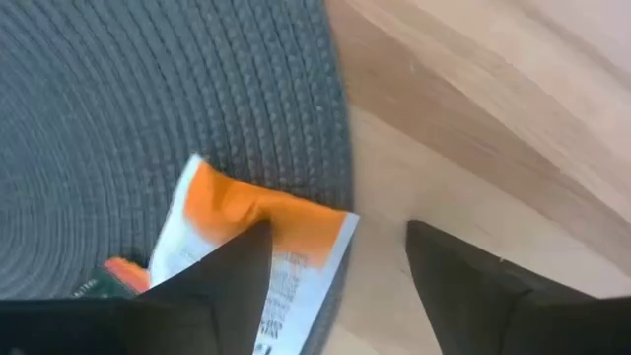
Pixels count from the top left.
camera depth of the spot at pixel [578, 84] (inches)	3.5
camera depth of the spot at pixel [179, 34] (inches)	4.0
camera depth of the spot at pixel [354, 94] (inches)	3.9
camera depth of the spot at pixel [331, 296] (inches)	4.6
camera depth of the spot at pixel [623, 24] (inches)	3.3
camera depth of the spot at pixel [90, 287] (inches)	5.4
